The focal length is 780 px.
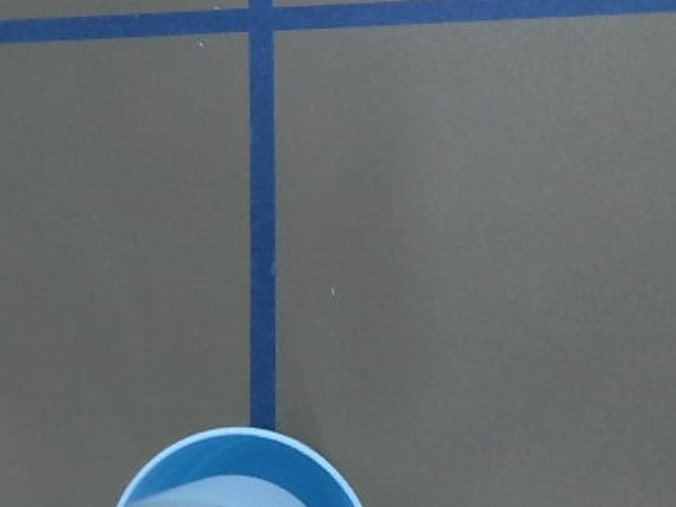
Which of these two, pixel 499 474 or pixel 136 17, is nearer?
pixel 499 474

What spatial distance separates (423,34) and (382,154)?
5.1 cm

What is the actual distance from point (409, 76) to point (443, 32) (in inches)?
0.88

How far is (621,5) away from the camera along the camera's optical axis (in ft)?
1.032

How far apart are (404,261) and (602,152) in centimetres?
8.7

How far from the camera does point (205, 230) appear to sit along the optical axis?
308 millimetres

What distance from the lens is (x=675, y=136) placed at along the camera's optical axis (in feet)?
1.013

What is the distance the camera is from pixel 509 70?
1.026 ft

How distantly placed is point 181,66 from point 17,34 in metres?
0.071

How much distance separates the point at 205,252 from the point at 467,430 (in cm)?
12.2

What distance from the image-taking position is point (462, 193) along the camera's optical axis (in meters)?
0.307

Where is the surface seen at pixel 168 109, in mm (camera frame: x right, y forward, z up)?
(-69, 313, 59)

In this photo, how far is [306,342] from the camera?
0.991 feet

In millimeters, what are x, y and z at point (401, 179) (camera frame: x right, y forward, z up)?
(25, 308, 29)

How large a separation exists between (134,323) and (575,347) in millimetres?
170

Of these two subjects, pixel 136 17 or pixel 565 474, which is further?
pixel 136 17

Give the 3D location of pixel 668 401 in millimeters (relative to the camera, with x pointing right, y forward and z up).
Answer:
(123, 298, -55)

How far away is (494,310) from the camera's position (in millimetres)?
302

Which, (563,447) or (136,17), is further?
(136,17)

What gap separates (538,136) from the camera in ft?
1.015

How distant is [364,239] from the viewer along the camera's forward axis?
306mm
